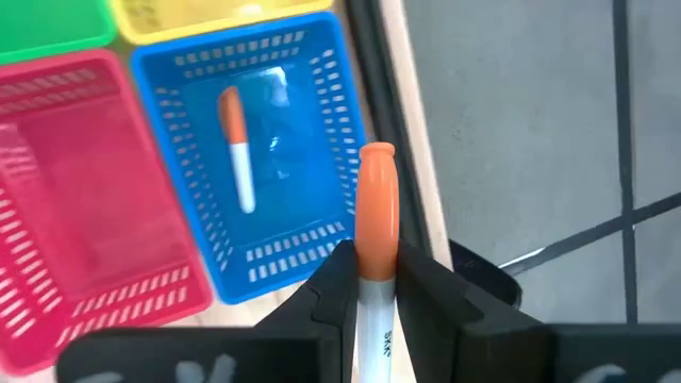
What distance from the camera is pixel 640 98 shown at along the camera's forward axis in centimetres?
145.3

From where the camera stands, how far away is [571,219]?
1482 millimetres

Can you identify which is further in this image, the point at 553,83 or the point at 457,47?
the point at 553,83

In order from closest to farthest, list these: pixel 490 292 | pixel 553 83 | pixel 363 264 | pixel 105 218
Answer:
pixel 363 264, pixel 105 218, pixel 490 292, pixel 553 83

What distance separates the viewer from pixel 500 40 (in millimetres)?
1215

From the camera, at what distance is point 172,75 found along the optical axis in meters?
0.207

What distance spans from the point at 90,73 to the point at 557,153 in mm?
1573

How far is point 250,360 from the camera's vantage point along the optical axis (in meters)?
0.036

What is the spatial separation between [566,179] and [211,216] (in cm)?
158.0

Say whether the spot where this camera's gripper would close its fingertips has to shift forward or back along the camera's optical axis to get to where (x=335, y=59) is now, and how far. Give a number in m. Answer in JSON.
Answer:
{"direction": "forward", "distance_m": 0.100}

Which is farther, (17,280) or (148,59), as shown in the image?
(17,280)

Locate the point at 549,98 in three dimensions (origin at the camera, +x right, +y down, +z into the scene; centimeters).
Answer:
(80.2, -36.7, 132.2)

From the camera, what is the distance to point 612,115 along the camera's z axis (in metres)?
1.428

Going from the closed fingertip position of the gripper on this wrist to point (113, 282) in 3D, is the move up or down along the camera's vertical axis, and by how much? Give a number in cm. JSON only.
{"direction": "down", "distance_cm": 4.5}

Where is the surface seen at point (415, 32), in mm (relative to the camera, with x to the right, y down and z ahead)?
(242, -528, 1127)

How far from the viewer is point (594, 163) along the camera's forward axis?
1454 mm

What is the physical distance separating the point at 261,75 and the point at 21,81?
128 mm

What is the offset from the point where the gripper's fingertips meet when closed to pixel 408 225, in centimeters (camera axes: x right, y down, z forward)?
(4.4, 0.7, 17.4)

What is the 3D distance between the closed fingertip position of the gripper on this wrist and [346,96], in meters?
0.131

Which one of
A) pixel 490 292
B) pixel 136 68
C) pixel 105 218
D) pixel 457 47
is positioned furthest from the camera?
pixel 457 47

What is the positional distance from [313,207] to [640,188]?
1.896m

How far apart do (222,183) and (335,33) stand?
129 millimetres

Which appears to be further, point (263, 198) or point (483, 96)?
point (483, 96)

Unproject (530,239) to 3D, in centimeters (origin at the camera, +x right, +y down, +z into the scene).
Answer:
(79.2, 19.5, 144.2)

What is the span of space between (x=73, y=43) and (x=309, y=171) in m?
0.155

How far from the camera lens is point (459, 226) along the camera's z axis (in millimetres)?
1329

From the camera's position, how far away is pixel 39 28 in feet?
0.670
